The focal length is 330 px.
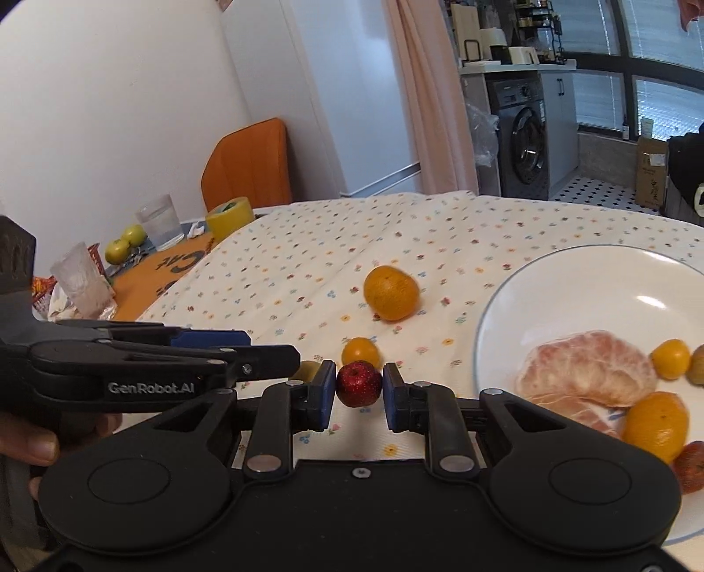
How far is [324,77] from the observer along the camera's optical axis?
0.799 m

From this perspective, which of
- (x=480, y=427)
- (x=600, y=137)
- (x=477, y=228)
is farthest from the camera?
(x=600, y=137)

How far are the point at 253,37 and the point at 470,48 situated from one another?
100.8 cm

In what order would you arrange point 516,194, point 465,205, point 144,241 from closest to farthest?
1. point 465,205
2. point 144,241
3. point 516,194

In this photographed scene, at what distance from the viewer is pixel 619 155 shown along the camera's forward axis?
172.1 centimetres

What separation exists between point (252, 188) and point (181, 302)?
886 mm

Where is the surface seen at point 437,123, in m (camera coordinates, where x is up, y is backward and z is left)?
(0.591, -1.034, -0.267)

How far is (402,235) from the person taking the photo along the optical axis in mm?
352

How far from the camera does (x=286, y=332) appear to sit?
0.270 m

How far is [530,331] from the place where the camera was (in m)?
0.189

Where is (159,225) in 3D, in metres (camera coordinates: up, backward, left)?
(0.136, -0.581, 0.422)

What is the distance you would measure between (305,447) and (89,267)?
0.450m

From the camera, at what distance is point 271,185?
1010 millimetres

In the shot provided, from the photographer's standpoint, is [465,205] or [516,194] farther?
[516,194]

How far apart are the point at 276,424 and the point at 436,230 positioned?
0.325m

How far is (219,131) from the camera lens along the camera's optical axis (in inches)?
45.21

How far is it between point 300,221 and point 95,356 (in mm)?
408

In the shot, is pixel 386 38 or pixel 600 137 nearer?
pixel 386 38

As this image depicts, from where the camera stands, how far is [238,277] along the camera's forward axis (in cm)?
38.6

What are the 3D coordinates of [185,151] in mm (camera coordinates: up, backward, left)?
(558, -1093, 703)

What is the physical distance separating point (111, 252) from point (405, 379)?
76.9cm

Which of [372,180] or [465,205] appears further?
[372,180]

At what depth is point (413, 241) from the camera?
35.1cm
